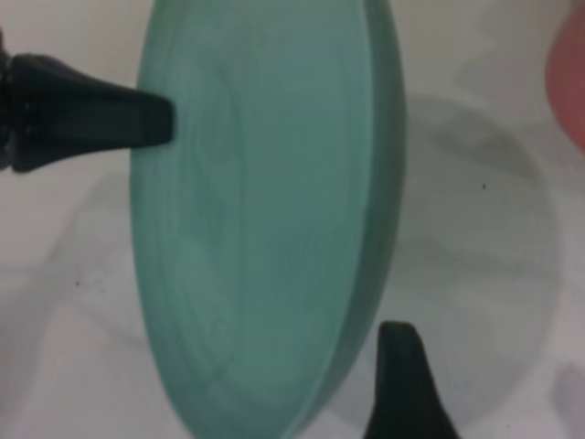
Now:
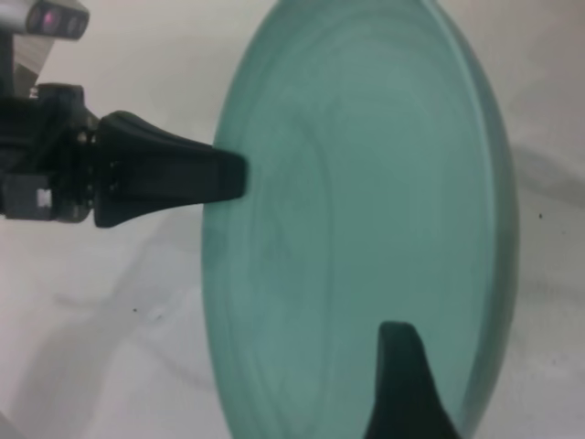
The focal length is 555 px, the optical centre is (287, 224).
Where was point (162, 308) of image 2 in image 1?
[98, 274]
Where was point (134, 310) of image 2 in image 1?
[69, 276]
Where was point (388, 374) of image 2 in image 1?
on the gripper
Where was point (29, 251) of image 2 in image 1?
out of view
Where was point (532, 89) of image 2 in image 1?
[476, 57]
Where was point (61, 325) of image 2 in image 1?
out of view
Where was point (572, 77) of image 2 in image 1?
[515, 46]
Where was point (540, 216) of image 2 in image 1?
[478, 183]
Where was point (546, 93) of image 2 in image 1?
[489, 62]
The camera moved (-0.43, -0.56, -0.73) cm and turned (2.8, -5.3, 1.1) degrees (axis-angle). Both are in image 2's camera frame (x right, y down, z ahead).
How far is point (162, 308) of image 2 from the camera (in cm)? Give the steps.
In image 1: (98, 274)
Lens distortion: small
Corrected for the turn = (98, 274) rotated by (-2.8, 5.3, -1.1) degrees = (154, 303)
Disparity in x = 154 − 162 = -8 px, too small to triangulate
Depth by eye ≈ 49.5 cm
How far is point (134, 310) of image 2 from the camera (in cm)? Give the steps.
In image 1: (69, 276)
Lens distortion: small
Corrected for the turn = (69, 276) rotated by (-2.8, 5.3, -1.1) degrees = (127, 305)
Disparity in x = 127 − 134 = -7 px, too small to triangulate
Depth by eye ≈ 51.8 cm
